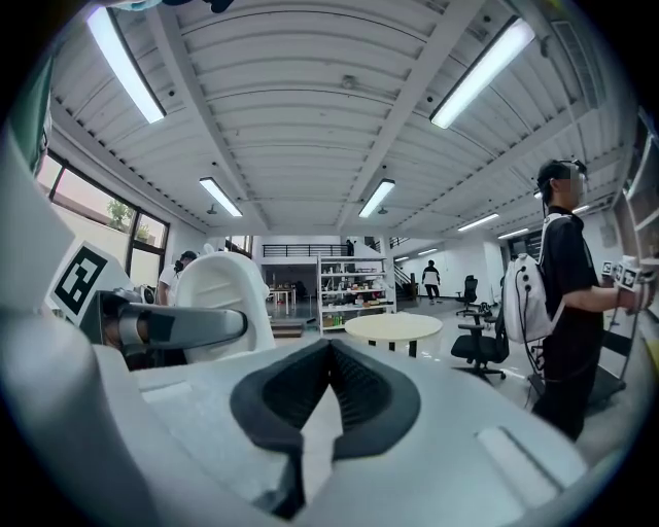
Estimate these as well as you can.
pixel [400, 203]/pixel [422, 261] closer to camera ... pixel [400, 203]
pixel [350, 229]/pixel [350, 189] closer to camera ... pixel [350, 189]
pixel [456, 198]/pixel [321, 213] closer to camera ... pixel [456, 198]
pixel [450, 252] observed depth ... 16.6 ft
